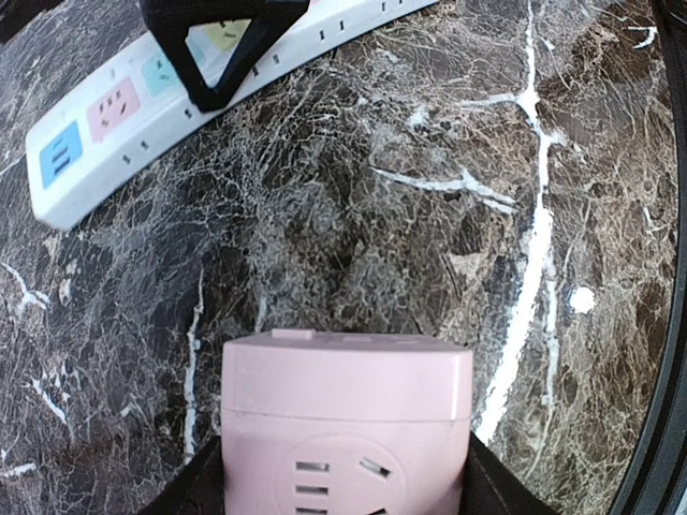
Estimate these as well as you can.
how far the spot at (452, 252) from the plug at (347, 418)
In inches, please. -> 4.2in
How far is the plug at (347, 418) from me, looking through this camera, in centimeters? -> 7.5cm
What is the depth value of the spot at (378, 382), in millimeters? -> 76mm
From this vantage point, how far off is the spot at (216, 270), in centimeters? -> 17.2cm
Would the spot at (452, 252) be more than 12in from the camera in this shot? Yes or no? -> No
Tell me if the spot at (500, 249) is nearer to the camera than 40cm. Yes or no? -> Yes
